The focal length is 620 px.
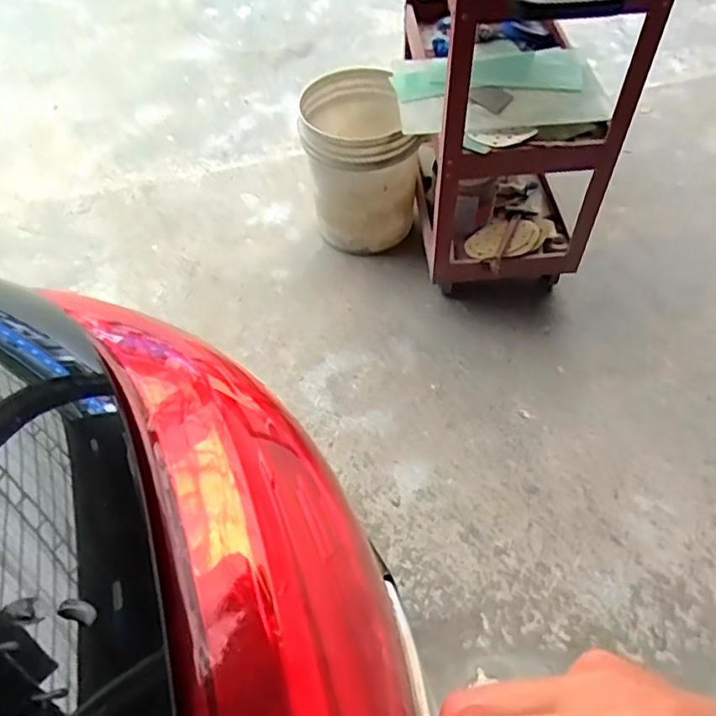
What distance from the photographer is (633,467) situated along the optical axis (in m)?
1.211

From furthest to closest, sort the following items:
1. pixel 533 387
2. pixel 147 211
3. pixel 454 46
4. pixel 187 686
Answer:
1. pixel 147 211
2. pixel 533 387
3. pixel 454 46
4. pixel 187 686

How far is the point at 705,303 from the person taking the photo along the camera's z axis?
143.4cm

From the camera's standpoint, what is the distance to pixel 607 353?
4.505 ft

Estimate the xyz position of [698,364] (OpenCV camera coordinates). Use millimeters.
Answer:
(734, 14, 1335)

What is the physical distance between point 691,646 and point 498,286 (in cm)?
79.2

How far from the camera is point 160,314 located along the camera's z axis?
1.549m

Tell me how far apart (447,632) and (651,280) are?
0.953 m

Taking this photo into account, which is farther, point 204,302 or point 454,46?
point 204,302

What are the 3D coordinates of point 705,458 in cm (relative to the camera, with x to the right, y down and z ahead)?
(68.0, 19.6, 121.2)

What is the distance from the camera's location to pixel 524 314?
144.6 cm

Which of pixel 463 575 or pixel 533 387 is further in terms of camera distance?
pixel 533 387

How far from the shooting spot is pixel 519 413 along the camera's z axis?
1299 millimetres

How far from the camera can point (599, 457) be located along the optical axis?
1234 mm

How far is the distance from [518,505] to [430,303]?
523 mm

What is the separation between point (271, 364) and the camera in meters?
1.373

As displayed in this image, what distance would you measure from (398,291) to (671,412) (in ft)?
2.123

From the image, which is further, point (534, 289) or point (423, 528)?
point (534, 289)

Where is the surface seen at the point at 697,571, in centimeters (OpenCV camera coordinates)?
(60.2, 37.7, 109.8)

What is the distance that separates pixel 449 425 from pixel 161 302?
0.771m

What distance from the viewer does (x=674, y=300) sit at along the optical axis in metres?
1.447

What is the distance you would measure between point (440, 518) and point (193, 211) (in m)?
1.045

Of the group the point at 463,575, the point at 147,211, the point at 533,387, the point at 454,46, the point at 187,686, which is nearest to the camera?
the point at 187,686
